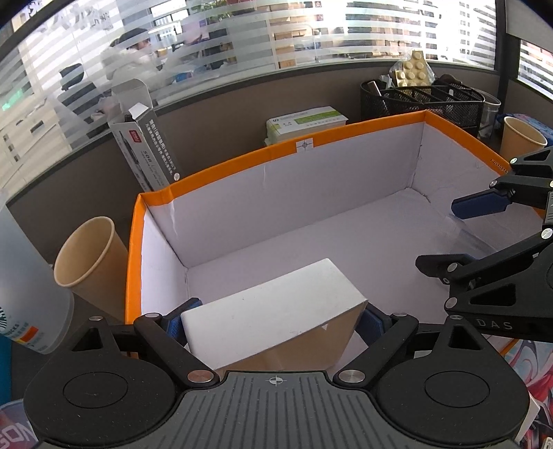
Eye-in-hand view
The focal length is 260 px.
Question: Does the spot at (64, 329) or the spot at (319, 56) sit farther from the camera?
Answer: spot at (319, 56)

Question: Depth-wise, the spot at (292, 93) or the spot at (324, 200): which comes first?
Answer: spot at (324, 200)

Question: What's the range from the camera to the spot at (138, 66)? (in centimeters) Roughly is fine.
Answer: 22

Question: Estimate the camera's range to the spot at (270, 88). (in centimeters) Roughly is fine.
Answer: 28

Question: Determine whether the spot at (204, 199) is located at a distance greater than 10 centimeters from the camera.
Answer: Yep

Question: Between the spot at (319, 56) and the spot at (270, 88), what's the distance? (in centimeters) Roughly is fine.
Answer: 8

